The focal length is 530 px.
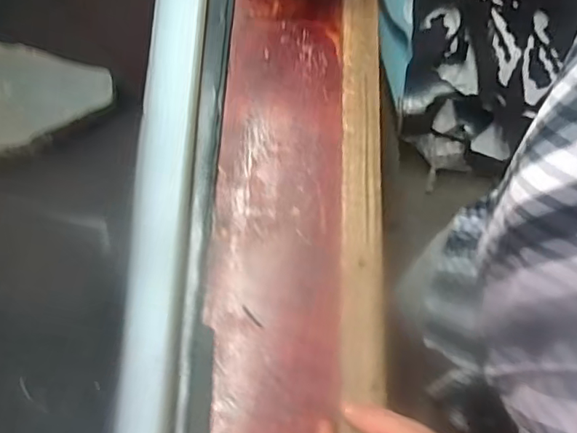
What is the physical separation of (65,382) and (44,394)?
1.6 cm

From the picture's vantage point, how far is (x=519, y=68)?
1.318 metres

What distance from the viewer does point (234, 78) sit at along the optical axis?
0.511 metres

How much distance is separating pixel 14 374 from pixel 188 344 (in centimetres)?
12.3

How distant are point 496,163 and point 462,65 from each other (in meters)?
0.252

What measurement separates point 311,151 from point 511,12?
3.569ft

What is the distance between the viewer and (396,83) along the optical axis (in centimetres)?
133.8

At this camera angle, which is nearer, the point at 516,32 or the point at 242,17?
the point at 242,17

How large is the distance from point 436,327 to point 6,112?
430 millimetres

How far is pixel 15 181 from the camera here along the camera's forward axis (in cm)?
38.5

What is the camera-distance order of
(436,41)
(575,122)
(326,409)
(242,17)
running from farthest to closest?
(436,41) > (242,17) > (326,409) > (575,122)

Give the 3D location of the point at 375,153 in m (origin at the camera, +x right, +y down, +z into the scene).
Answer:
(0.074, -0.054, 0.459)

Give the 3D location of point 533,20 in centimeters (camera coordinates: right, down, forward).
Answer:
(59.5, -47.7, 133.7)

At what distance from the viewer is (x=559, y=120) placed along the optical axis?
0.234m

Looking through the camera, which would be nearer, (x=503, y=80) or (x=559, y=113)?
(x=559, y=113)

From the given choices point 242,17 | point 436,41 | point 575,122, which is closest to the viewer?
point 575,122

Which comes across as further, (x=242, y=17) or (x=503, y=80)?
(x=503, y=80)

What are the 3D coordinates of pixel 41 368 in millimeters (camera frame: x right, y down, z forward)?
(-169, 104, 350)

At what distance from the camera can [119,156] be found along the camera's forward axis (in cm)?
41.7

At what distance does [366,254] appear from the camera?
0.422m

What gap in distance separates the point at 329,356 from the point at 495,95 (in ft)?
3.450

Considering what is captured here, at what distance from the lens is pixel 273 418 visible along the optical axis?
0.397m

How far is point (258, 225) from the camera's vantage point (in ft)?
1.478
